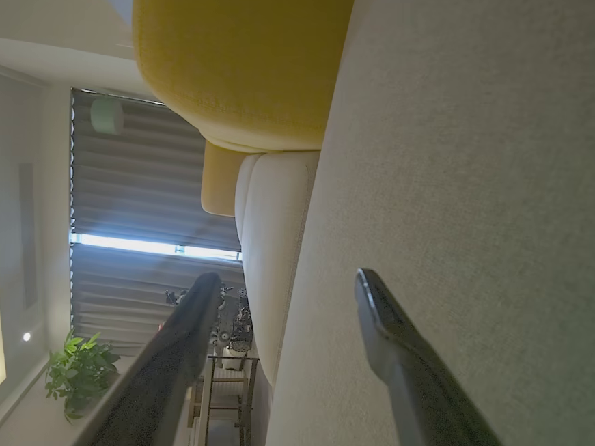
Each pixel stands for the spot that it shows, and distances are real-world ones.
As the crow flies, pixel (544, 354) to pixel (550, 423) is 0.025 meters.
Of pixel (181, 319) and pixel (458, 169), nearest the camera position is pixel (181, 319).
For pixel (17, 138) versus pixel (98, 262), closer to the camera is pixel (17, 138).
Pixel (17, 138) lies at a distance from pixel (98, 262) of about 1.458 meters.
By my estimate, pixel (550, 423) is 0.117 meters from the camera.
